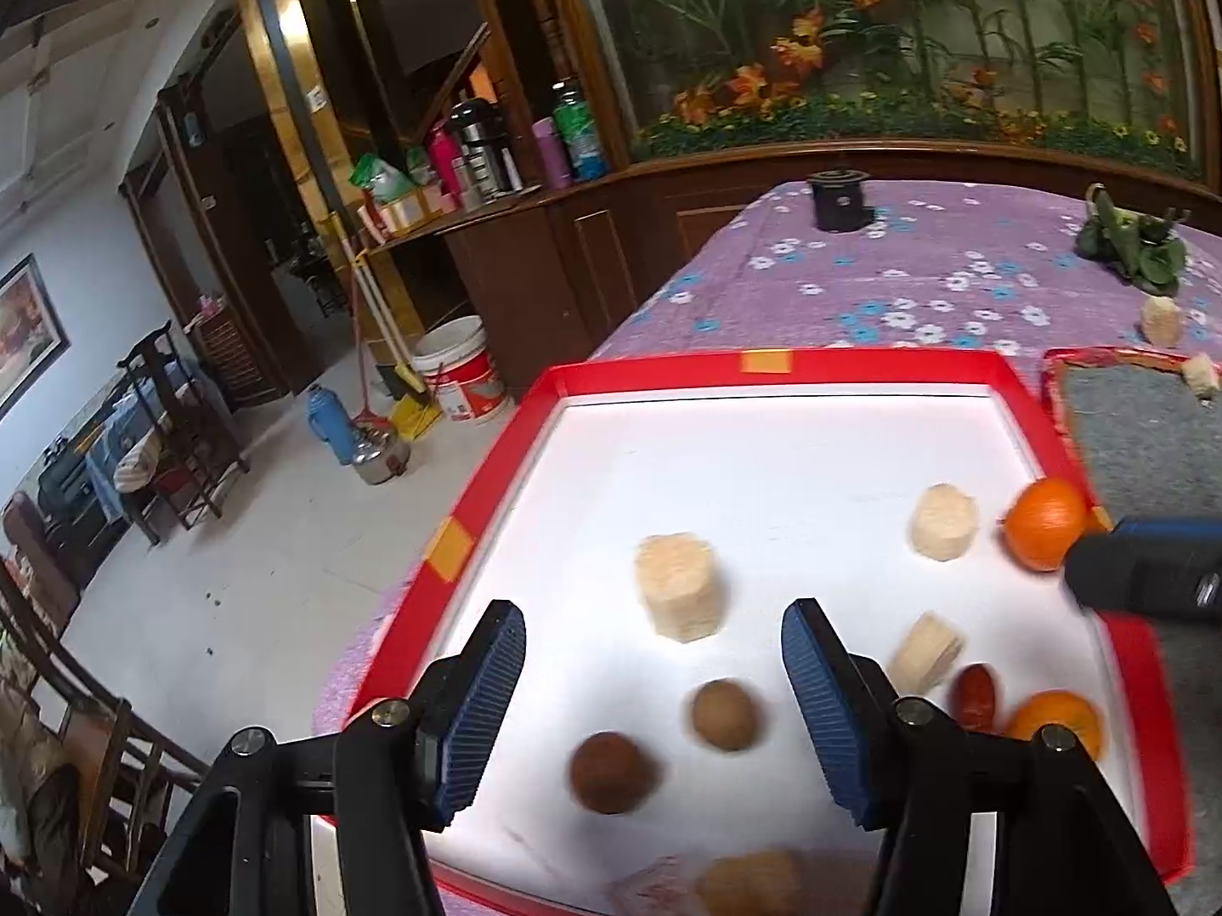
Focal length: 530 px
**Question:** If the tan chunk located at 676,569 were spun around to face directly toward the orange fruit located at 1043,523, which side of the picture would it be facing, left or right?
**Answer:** right

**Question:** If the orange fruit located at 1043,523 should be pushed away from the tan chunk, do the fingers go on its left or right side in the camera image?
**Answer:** left

